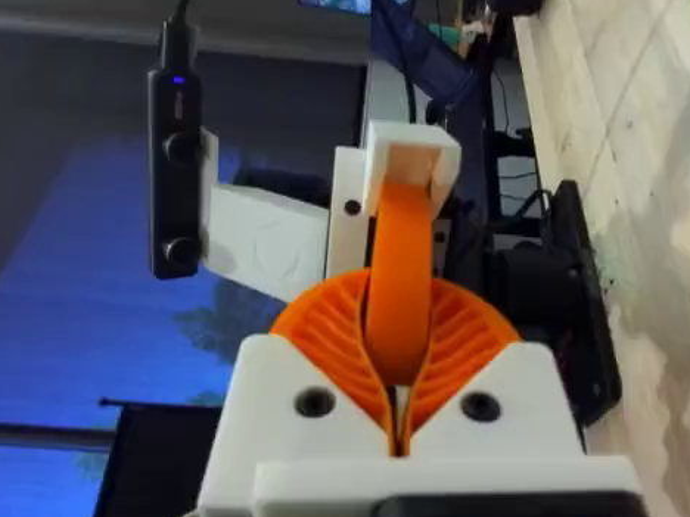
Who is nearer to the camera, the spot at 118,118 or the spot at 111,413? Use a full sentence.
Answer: Comparing how far the spot at 118,118 and the spot at 111,413 are from the camera, the nearer is the spot at 111,413.
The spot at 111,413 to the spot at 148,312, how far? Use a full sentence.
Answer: distance from the spot at 111,413 to the spot at 148,312 is roughly 0.39 m
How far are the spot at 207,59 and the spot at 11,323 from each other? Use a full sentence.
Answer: Going straight from the spot at 207,59 to the spot at 11,323 covers 1.54 m.
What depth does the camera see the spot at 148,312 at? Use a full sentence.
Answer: The estimated depth of the spot at 148,312 from the camera is 2.17 m.
